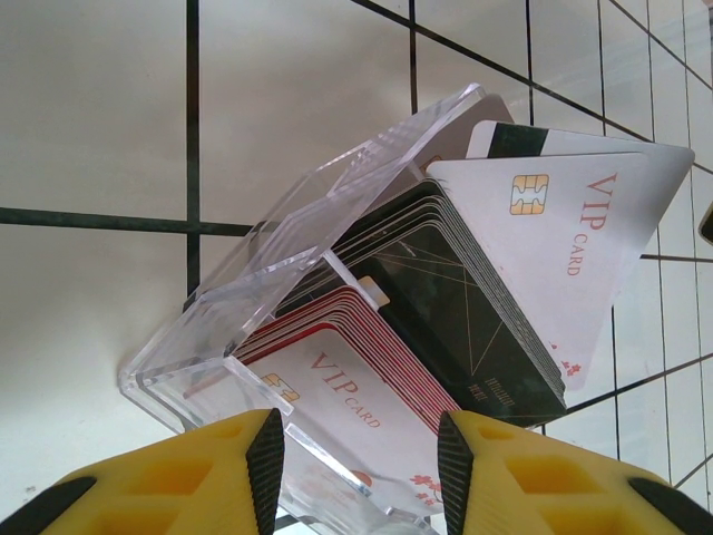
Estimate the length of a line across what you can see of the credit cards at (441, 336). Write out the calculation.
Actual size ≈ 11.1 cm
Endpoints: (333, 453), (622, 142)
Apparent size = √((622 − 333)² + (453 − 142)²) = 425 px
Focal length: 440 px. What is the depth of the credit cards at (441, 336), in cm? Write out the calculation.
Depth = focal length × actual size / apparent size = 440 × 11.1 / 425 = 11.5 cm
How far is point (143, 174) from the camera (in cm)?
12.9
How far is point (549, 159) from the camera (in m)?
0.11
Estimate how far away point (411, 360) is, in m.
0.12
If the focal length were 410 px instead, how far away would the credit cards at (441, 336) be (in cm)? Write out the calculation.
Depth = focal length × actual size / apparent size = 410 × 11.1 / 425 = 10.7 cm
